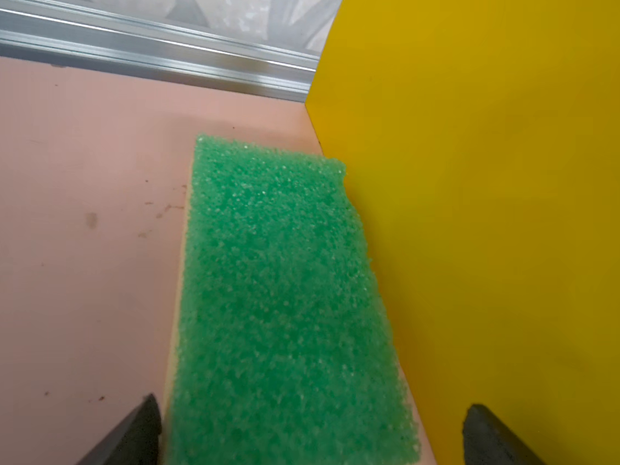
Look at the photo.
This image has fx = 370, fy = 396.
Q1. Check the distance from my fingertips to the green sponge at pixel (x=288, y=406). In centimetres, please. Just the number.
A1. 0.8

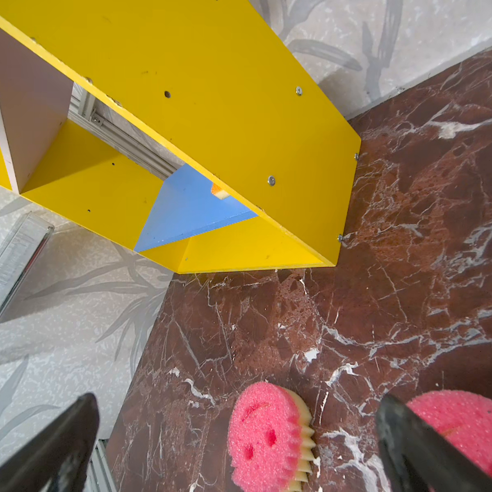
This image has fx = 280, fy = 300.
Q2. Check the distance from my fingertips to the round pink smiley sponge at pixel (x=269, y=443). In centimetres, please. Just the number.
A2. 24.8

